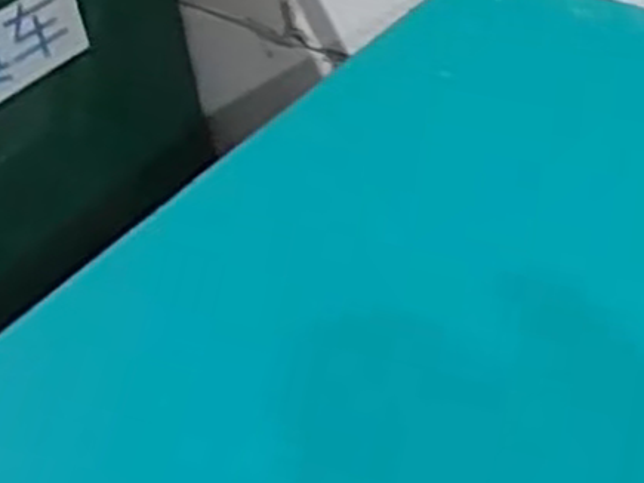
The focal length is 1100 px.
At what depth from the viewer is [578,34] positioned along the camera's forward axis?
71.9 cm

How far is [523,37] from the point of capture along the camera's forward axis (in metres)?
0.723

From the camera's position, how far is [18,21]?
883 millimetres

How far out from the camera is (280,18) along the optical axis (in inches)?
38.43

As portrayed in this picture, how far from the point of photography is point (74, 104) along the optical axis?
4.029 feet

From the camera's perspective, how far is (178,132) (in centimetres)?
119.3

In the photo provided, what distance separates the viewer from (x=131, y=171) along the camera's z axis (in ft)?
3.983
